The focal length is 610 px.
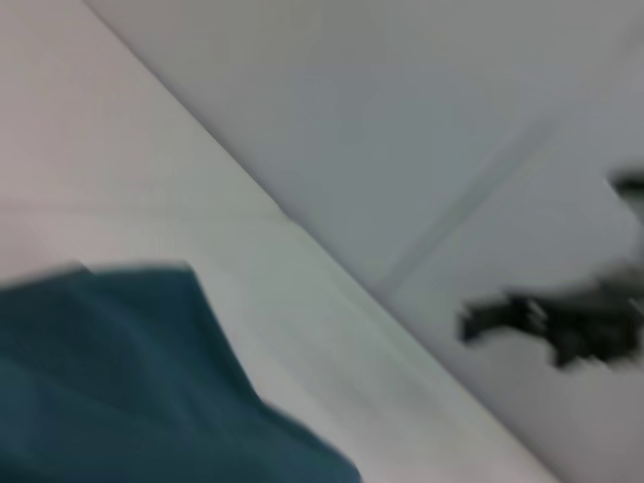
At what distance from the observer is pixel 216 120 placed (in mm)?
947

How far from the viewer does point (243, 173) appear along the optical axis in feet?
2.954

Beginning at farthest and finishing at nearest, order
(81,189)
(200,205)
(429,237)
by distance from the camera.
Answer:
(429,237) → (200,205) → (81,189)

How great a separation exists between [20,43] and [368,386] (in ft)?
1.798

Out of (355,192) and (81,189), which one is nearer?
(81,189)

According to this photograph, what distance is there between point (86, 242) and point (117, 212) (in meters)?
0.076

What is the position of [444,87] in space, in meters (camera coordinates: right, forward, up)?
(0.168, 0.801, 0.207)

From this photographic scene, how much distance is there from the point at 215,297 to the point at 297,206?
0.370 metres

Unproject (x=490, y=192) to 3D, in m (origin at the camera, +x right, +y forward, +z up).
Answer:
(0.225, 0.790, 0.068)

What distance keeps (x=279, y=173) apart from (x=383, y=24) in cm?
25.3

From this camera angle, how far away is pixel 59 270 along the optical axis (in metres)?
0.431

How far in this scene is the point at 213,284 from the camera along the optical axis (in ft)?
1.866

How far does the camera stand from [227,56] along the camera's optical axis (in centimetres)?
92.9

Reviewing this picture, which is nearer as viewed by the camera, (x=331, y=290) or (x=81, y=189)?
(x=81, y=189)

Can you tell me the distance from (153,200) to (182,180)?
10.0cm

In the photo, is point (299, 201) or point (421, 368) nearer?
point (421, 368)

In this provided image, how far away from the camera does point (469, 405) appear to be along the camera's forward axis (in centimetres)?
76.4

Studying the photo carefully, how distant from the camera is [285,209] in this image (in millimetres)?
905

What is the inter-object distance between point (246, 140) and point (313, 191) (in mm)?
136

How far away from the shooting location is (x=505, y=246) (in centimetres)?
78.8

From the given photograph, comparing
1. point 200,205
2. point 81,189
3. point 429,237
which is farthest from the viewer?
point 429,237

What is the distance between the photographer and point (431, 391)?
714 millimetres

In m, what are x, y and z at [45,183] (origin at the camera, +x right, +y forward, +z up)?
(-0.223, 0.513, 0.051)
